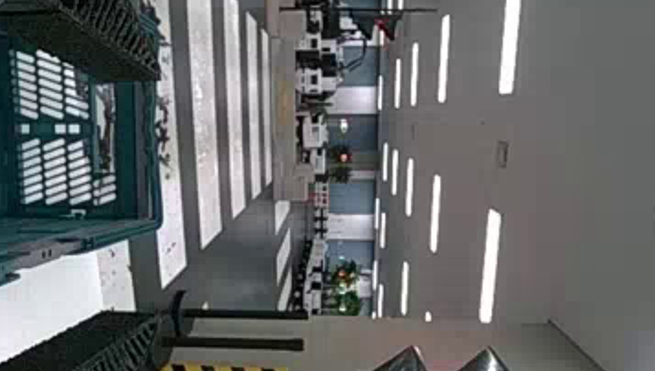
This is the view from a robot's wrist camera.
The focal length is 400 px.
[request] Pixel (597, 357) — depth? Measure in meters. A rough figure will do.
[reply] 2.51 m
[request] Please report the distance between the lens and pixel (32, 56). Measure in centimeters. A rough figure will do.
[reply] 39 cm
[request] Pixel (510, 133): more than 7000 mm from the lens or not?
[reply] no
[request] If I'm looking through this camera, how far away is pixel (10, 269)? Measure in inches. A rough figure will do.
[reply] 8 in
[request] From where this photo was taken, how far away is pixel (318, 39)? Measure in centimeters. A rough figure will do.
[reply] 872 cm
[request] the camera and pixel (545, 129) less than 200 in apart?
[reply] yes
